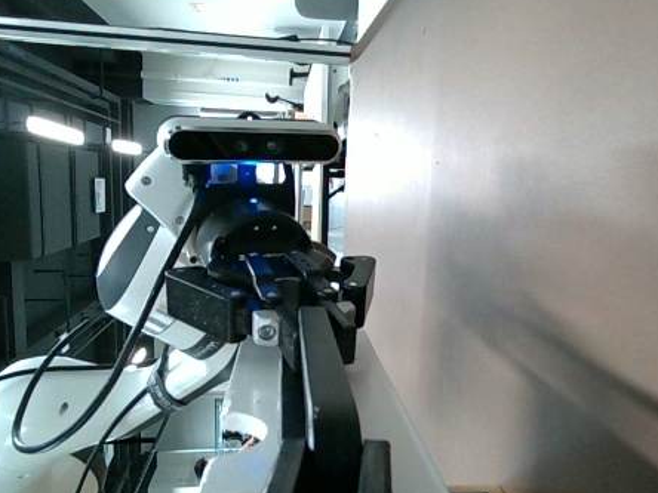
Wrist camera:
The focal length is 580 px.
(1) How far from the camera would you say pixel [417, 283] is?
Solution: About 26.6 in.
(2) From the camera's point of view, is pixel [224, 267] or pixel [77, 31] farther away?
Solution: Pixel [77, 31].
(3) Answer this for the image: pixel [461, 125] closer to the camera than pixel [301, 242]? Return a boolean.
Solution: False
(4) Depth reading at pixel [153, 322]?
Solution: About 18.2 in.
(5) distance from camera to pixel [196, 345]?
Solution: About 19.3 in.
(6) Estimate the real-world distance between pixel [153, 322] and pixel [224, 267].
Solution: About 7.2 in.
